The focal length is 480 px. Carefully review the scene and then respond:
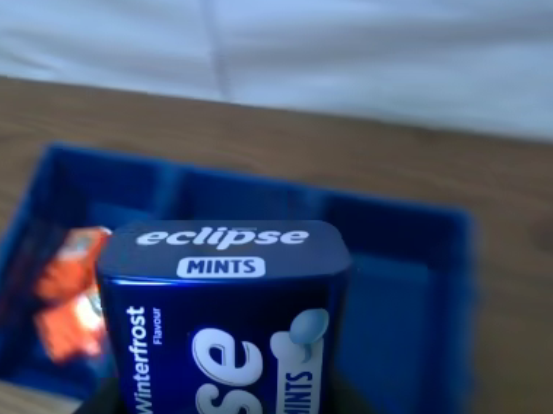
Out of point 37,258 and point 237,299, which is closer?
point 237,299

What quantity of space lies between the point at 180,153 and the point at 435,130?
0.231m

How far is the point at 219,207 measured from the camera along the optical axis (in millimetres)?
358

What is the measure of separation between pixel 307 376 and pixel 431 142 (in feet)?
1.315

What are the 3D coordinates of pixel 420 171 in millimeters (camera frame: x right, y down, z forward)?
(123, -30, 422)

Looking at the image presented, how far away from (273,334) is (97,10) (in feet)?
1.282

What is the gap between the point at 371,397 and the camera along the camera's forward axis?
33.2 cm

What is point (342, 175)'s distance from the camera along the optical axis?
0.422 m

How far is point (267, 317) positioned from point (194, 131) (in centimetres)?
40.1

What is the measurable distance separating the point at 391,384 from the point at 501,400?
0.243ft

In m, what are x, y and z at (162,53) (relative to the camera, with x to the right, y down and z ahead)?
(-0.099, -0.133, 0.412)

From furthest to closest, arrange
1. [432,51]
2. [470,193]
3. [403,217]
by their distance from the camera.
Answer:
1. [470,193]
2. [432,51]
3. [403,217]

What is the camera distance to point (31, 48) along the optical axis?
17.31 inches

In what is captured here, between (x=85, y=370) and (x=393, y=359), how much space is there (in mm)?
220

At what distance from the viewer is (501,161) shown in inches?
16.78

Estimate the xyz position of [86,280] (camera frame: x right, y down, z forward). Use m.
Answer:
(-0.141, 0.055, 0.343)

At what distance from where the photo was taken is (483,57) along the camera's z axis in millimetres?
360

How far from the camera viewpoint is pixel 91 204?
39.8 centimetres

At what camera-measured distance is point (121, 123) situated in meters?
0.457

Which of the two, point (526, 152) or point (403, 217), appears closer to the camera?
point (403, 217)

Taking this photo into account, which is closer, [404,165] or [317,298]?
[317,298]

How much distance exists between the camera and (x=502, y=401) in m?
0.334

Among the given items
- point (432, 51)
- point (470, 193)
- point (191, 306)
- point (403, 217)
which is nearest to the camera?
point (191, 306)
